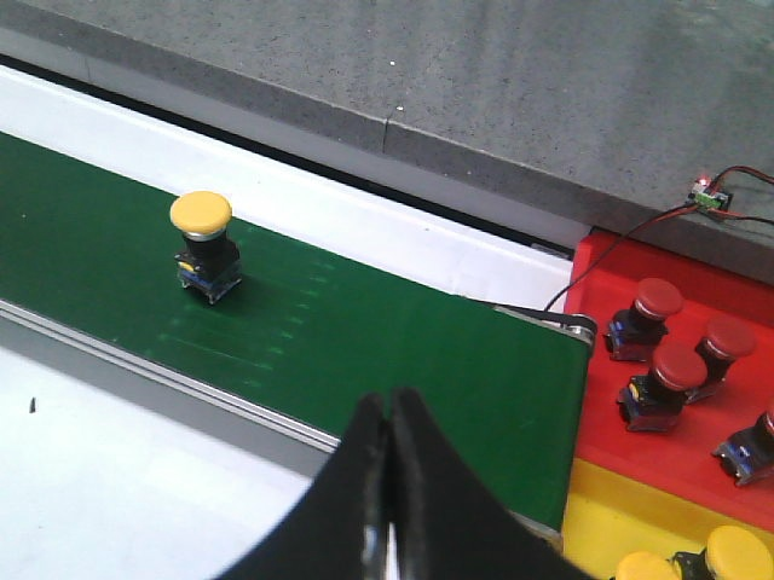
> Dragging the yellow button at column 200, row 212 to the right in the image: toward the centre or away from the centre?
toward the centre
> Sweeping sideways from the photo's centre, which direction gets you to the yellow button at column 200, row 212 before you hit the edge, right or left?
left
